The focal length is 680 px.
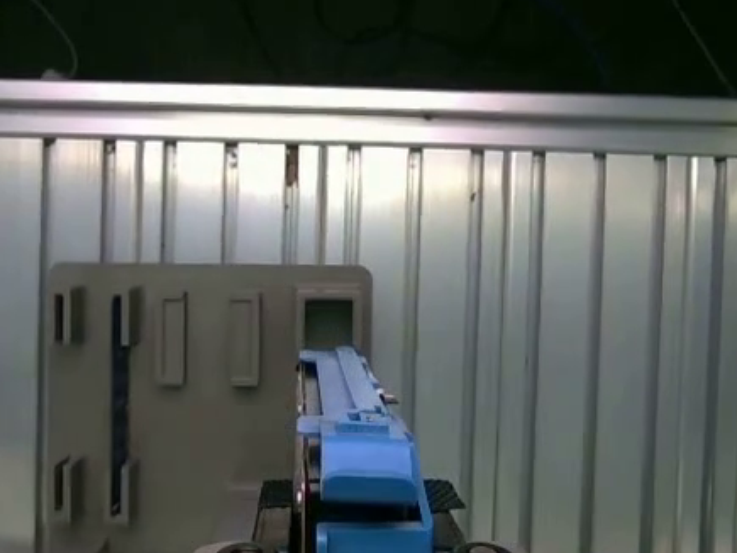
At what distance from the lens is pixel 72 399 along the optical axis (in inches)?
16.56

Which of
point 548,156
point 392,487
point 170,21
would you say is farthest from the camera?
point 170,21

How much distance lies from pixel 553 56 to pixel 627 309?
93.1 cm

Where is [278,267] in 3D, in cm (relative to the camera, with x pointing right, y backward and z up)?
(-5.8, -42.6, 0.6)

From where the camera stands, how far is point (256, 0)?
1221 mm

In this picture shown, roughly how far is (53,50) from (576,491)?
1.191 metres

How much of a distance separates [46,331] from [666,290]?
0.396 m

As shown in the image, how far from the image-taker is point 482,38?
1252 mm

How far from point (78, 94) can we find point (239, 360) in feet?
0.662

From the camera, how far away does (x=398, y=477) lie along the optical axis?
0.397ft

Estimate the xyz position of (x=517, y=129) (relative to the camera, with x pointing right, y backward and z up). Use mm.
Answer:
(96, -444, 96)

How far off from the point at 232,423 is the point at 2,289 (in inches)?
6.90

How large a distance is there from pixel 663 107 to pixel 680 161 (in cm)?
3.7

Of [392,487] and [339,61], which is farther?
[339,61]

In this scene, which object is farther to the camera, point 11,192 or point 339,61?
point 339,61

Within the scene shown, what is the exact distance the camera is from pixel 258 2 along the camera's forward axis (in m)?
1.222

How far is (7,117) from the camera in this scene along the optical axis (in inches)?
16.36

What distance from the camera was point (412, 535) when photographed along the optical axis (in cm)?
12.0

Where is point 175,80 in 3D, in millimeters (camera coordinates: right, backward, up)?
(-363, -1224, 368)

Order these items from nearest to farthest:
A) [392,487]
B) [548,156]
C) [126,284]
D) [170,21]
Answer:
[392,487]
[126,284]
[548,156]
[170,21]

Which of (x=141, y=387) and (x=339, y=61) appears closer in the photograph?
(x=141, y=387)

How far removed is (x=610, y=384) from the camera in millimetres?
457

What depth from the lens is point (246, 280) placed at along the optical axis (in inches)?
16.67
